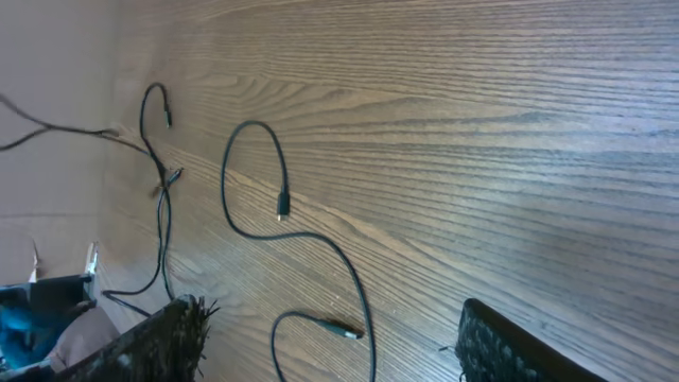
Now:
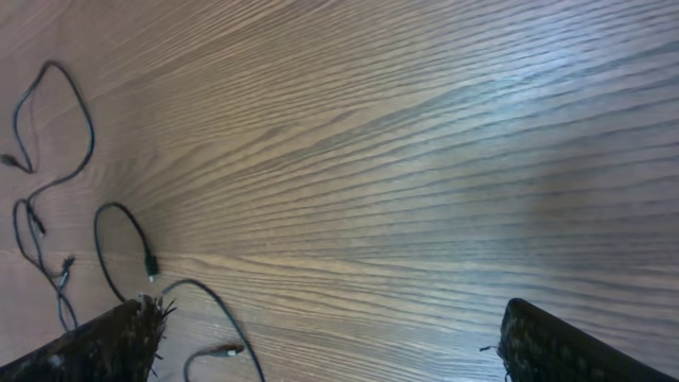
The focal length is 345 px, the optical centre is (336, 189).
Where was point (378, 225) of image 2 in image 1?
[658, 290]
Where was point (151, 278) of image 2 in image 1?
[279, 217]
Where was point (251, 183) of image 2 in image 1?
[468, 166]
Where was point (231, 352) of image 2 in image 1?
[350, 334]
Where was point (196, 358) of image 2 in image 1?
[295, 316]
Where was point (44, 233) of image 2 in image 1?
[170, 125]
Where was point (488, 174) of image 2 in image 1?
out of view
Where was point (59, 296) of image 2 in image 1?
[163, 190]
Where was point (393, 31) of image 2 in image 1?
out of view
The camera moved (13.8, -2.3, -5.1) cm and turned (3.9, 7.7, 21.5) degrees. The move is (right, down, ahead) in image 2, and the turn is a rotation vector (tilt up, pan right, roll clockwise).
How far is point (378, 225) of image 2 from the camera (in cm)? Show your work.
In image 1: (658, 290)
Lens distortion: small
Corrected for the turn = (658, 290) rotated by (-3.9, -7.7, -21.5) degrees = (600, 197)
Parallax in x = 600 - 378 = 222 px
Pixels from centre = 600 - 336 = 264 px
Depth = (focal length * move right - pixels from centre * move ahead) / parallax = (345 * 13.8 - 264 * (-5.1)) / 222 = (4761 - (-1346.4)) / 222 = 6107.4 / 222 = 27.5 cm
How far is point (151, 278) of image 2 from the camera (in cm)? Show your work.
In image 1: (279, 217)
Lens distortion: small
Corrected for the turn = (279, 217) rotated by (-3.9, -7.7, -21.5) degrees = (250, 270)
Parallax in x = 250 - 151 = 99 px
Pixels from centre = 250 - 336 = -86 px
Depth = (focal length * move right - pixels from centre * move ahead) / parallax = (345 * 13.8 - (-86) * (-5.1)) / 99 = (4761 - 438.6) / 99 = 4322.4 / 99 = 43.7 cm
